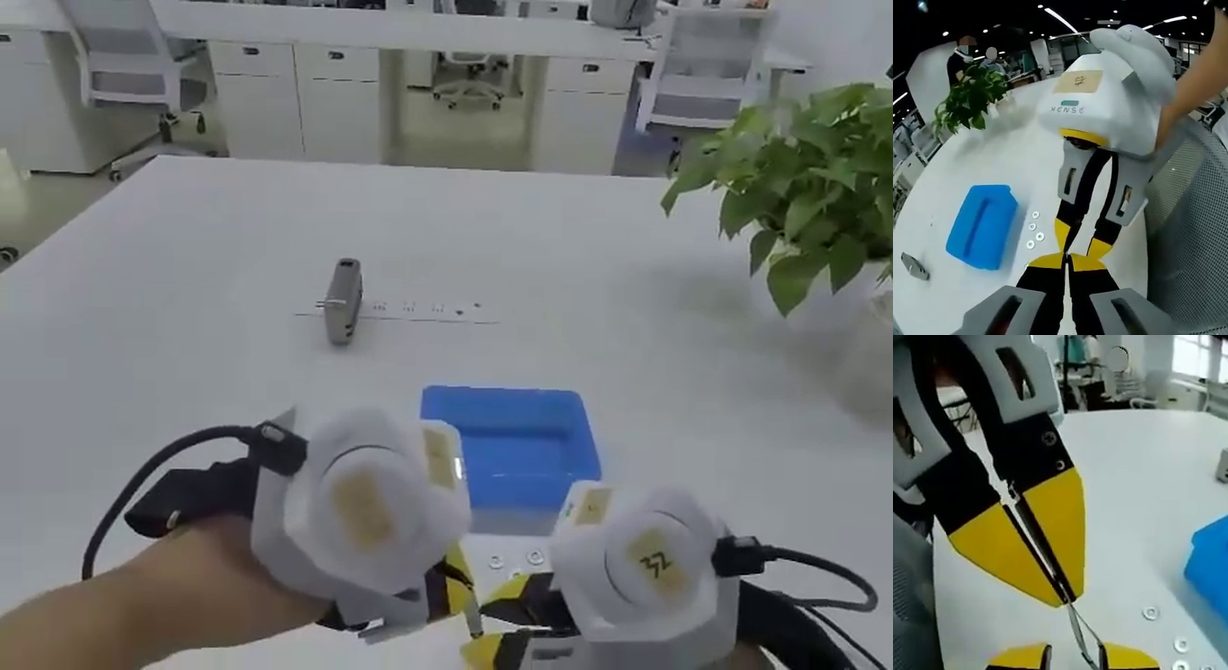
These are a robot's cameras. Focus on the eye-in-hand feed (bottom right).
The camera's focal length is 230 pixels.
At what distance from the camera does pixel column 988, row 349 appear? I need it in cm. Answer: 7 centimeters
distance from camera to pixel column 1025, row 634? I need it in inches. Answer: 7 inches
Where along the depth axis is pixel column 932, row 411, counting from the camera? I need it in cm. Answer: 7 centimeters
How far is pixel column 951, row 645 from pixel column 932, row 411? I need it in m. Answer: 0.19 meters
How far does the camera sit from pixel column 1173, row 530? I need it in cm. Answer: 27 centimeters
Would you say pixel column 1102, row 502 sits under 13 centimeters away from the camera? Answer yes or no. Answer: no
